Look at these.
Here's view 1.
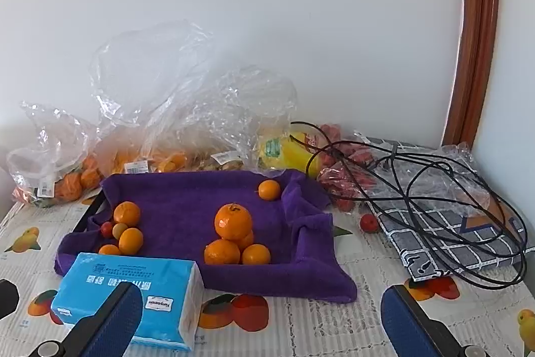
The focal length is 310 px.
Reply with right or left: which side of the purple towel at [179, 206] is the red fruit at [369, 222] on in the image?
Right

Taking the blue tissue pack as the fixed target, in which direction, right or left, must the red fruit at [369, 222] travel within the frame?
Left

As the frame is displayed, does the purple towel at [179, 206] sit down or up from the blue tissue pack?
Up

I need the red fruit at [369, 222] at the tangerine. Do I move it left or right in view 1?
Left

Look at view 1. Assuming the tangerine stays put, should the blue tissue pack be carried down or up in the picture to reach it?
Up

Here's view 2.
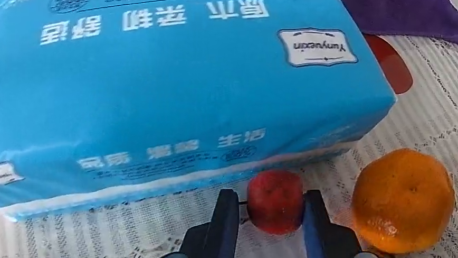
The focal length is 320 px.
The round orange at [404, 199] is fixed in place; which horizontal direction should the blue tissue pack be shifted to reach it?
Right

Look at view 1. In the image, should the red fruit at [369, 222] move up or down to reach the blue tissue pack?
Down

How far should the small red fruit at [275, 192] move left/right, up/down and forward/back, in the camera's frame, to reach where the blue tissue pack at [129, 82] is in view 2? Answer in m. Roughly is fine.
0.04 m left, then 0.04 m up, then 0.03 m back

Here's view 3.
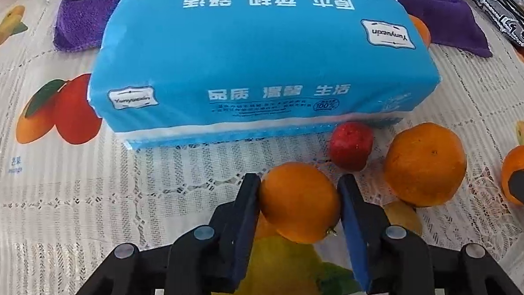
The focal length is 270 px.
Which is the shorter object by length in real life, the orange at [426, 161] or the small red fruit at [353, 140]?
The small red fruit

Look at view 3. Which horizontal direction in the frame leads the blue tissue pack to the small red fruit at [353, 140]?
Right

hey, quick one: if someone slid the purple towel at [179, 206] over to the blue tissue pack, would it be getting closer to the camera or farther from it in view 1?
Closer

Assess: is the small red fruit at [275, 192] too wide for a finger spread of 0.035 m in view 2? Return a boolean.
False

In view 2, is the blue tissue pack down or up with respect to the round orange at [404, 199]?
Up

